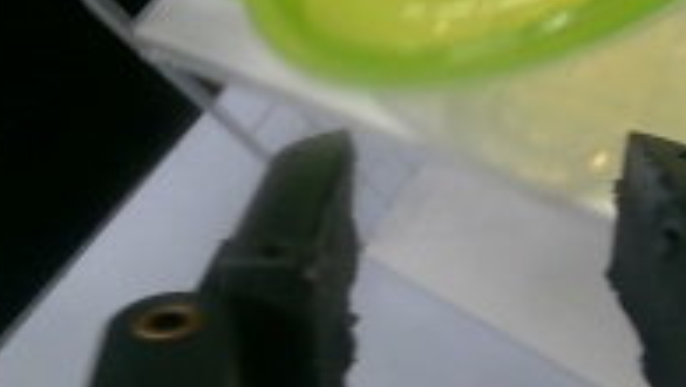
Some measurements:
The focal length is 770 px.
Query: How far away from the viewer does the surface at [532, 255] sit?
A. 22.6 cm B. 61.7 cm C. 37.4 cm
Result: C
Query: If you measured from the camera, how much farther would the surface at [582, 191] be than the surface at [659, 258]?
A. 7.5 cm B. 3.6 cm C. 32.1 cm D. 15.5 cm
Result: A
Query: Does the surface at [409, 22] appear closer to the camera than the surface at [427, 265] in this picture?
A. No B. Yes
Result: B
Query: Tell me: the surface at [554, 149] or the surface at [307, 29], which is nearer the camera?
A. the surface at [307, 29] B. the surface at [554, 149]
Result: A
Query: Can you measure the surface at [427, 265] to the surface at [307, 29]?
A. 289.9 cm B. 27.6 cm C. 132.4 cm D. 60.4 cm
Result: B
Query: What is the true 3D distance from the surface at [582, 191] to the surface at [532, 255]?
A. 21.9 cm B. 12.1 cm C. 6.7 cm
Result: A
